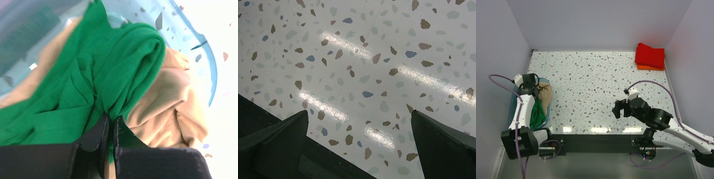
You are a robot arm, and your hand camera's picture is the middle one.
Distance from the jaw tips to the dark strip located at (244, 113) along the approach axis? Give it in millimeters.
125 mm
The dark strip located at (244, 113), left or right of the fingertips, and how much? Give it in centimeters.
24.7 cm to the left
